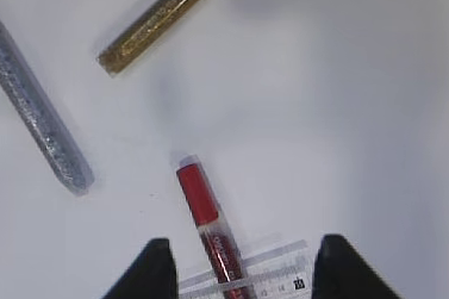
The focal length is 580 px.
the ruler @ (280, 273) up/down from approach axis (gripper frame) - down: 13 cm
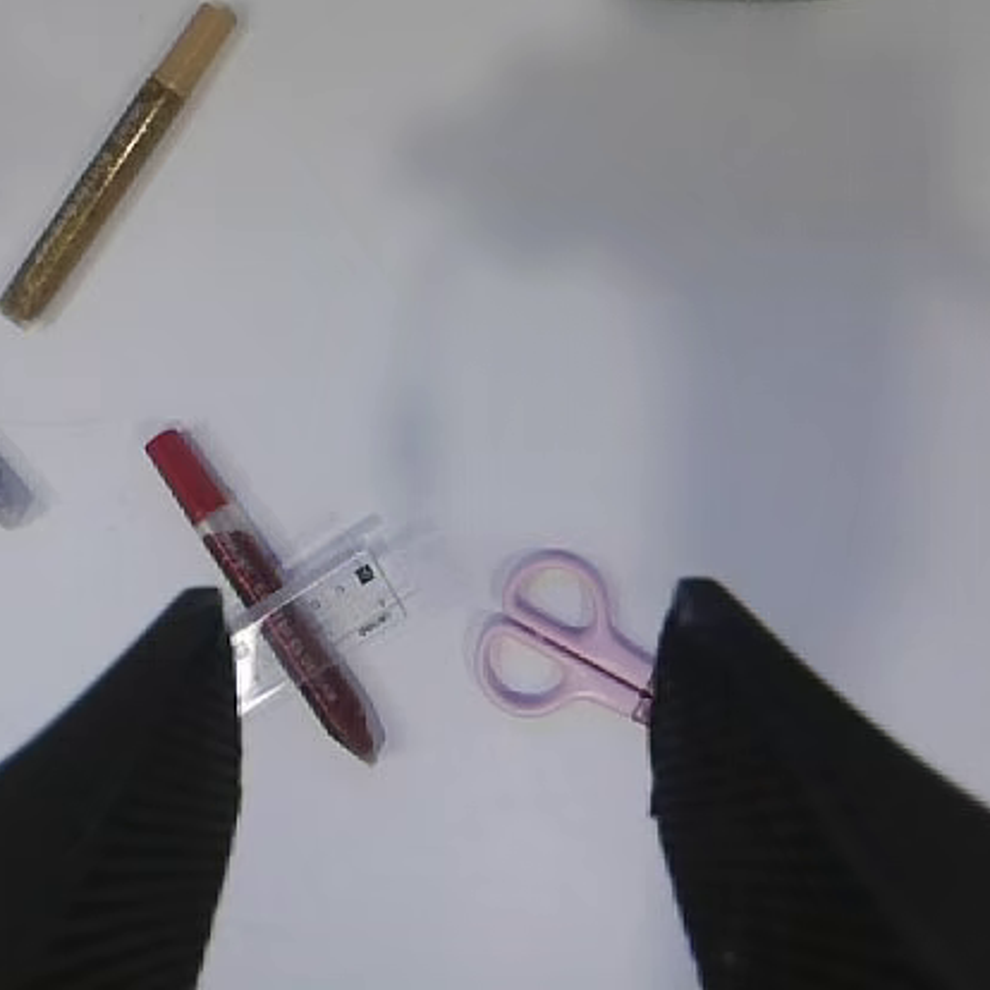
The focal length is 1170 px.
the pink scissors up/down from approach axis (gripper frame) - down: 17 cm
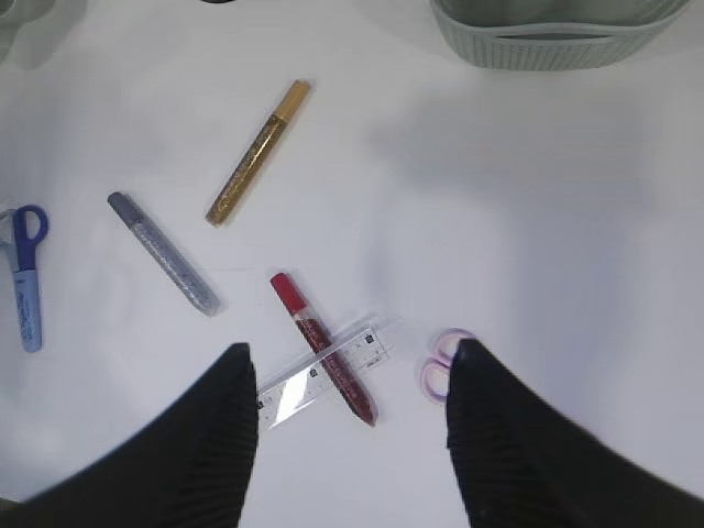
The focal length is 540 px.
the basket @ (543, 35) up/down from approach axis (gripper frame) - up: 5 cm
